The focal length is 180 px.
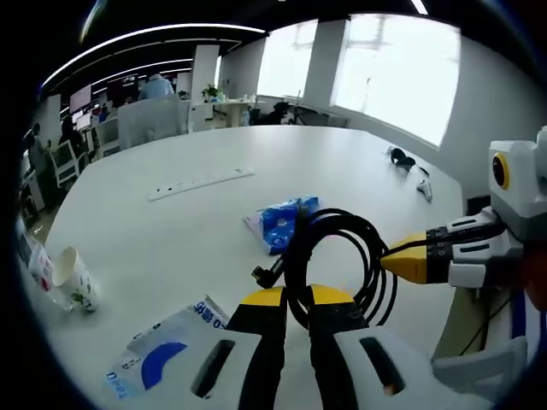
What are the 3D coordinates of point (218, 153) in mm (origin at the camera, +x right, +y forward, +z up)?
(-258, 586, 203)

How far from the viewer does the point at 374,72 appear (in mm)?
1668

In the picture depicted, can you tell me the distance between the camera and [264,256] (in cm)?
27.5

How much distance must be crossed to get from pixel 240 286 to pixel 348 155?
2.413 feet

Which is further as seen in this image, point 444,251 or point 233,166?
point 233,166

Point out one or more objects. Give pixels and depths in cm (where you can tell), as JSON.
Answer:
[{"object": "coiled black rubber cable", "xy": [338, 260]}, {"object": "white tabletop", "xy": [197, 231], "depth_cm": 29.1}]

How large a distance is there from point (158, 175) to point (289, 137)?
24.89 inches

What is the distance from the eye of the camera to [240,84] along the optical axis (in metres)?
4.022

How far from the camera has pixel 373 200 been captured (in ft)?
1.547

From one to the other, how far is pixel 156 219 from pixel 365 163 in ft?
2.519

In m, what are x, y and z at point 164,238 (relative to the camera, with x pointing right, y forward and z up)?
(-0.223, 0.260, -0.050)

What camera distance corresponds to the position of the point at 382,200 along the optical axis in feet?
1.591

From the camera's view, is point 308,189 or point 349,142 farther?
point 349,142

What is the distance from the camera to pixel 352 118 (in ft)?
7.167

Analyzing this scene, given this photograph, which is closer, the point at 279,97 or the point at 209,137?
the point at 209,137

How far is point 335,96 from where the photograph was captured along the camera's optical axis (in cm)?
228.6

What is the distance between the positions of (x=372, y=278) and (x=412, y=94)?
7.691 feet

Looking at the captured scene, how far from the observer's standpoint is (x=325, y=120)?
2.125m
